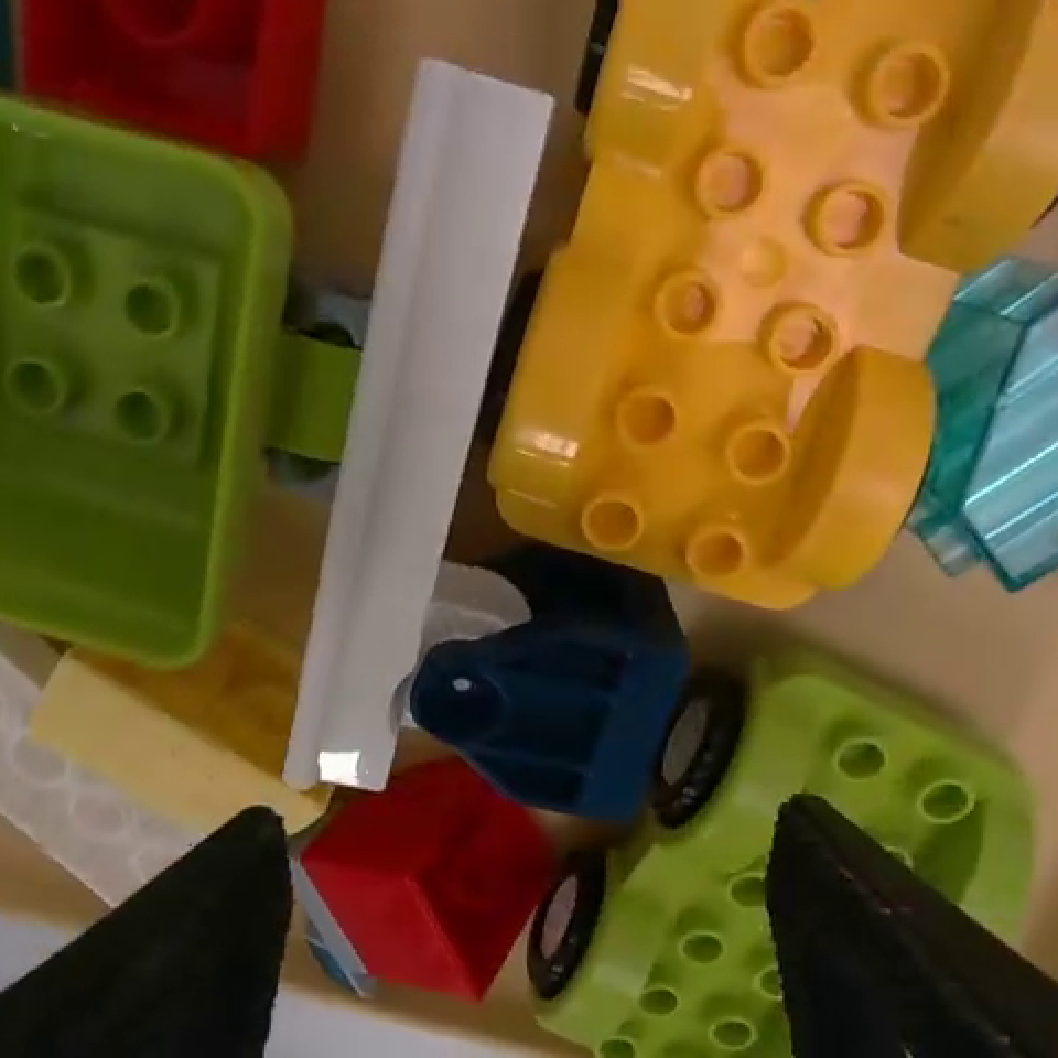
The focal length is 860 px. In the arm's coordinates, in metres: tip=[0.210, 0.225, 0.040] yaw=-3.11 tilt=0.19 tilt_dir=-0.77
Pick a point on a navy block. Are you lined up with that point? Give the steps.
Navy block: at (565, 693)
Spot straight below the gripper: (563, 691)
Gap right in the image ≈ 0.000 m
Gap up in the image ≈ 0.000 m
Image right, in the arm's axes = (cos(yaw), sin(yaw)) = (cos(-3.11), sin(-3.11)) = (-1.000, -0.032)
Image up, in the arm's axes = (-sin(yaw), cos(yaw)) = (0.032, -1.000)
Move = gap right × image right + gap up × image up = 0.000 × (-1.000, -0.032) + 0.000 × (0.032, -1.000) = (0.000, 0.000) m
New position = tip + move = (0.210, 0.225) + (0.000, 0.000) = (0.210, 0.225) m
Distance to move = √(0.000² + 0.000²) = 0.000 m
Lined up (within 0.02 m)? 0.000 < 0.02, so yes
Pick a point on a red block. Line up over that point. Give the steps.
Red block: at (435, 878)
Spot straight below the gripper: (563, 691)
Gap right in the image ≈ -0.024 m
Gap up in the image ≈ -0.046 m
Image right, in the arm's axes = (cos(yaw), sin(yaw)) = (cos(-3.11), sin(-3.11)) = (-1.000, -0.032)
Image up, in the arm's axes = (-sin(yaw), cos(yaw)) = (0.032, -1.000)
Move = gap right × image right + gap up × image up = -0.024 × (-1.000, -0.032) + (-0.046) × (0.032, -1.000) = (0.023, 0.047) m
New position = tip + move = (0.210, 0.225) + (0.023, 0.047) = (0.233, 0.272) m
Distance to move = √(0.023² + 0.047²) = 0.052 m
Lined up already (within 0.02 m)? 0.052 ≥ 0.02, so no
